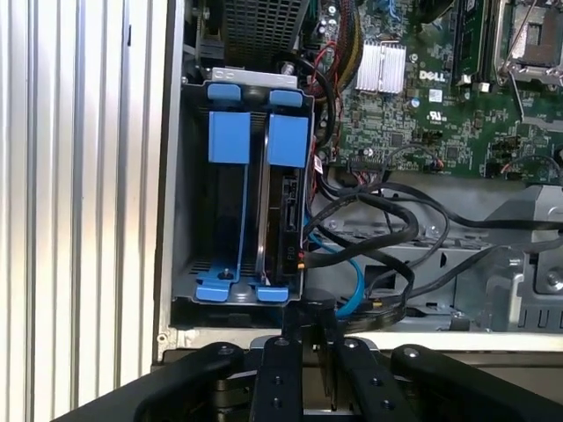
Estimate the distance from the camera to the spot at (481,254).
Around 23.5 centimetres.
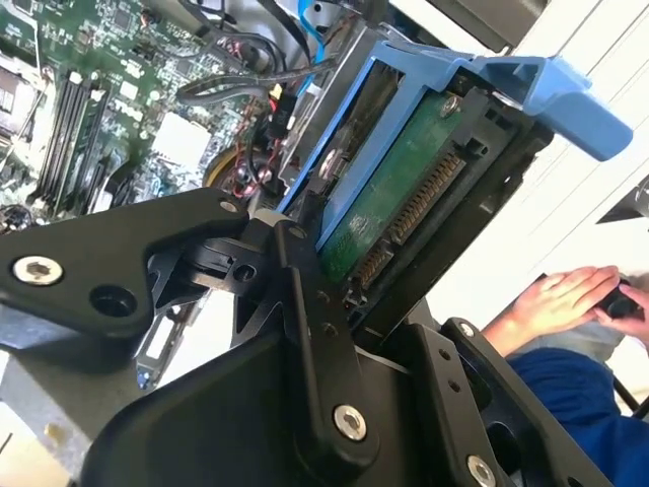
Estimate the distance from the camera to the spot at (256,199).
Around 36.3 centimetres.
